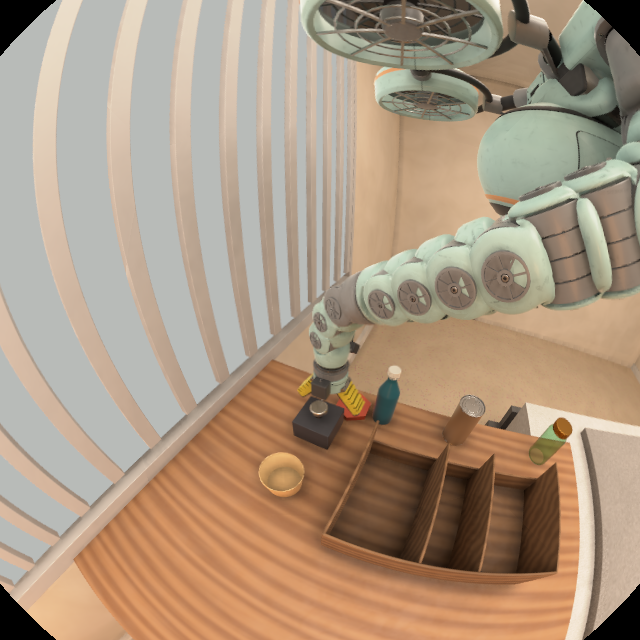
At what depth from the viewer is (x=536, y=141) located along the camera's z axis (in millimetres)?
146

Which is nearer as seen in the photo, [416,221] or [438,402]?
[438,402]

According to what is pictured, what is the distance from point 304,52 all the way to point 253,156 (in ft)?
1.58

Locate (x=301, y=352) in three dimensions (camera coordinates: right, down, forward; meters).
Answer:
(-0.085, 0.149, 1.140)

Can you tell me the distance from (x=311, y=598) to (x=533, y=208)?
22.81 inches

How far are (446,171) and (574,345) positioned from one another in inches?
102.03

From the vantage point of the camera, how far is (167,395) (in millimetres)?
455

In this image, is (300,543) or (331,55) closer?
(300,543)

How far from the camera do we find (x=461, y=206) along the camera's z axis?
6.722 feet

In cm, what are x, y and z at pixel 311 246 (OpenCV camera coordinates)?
(-2.9, -25.5, 84.0)

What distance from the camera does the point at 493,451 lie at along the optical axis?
0.46 m

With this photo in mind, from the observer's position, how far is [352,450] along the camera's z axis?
20.29 inches

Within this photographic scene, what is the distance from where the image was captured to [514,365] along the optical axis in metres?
1.82

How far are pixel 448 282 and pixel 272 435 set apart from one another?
20.64 inches

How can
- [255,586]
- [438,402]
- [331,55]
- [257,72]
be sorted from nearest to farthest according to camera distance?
1. [255,586]
2. [257,72]
3. [331,55]
4. [438,402]

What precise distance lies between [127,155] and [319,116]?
0.70 metres

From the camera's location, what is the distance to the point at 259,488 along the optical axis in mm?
428

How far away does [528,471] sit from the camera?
38.6 centimetres

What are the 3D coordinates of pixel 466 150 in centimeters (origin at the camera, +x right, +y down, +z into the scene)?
(142.2, -164.6, 173.9)

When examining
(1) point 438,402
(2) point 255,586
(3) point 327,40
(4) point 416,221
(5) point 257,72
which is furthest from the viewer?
(4) point 416,221

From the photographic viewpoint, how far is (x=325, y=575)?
0.894ft

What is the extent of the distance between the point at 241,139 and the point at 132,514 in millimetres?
875

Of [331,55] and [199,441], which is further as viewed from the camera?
[331,55]
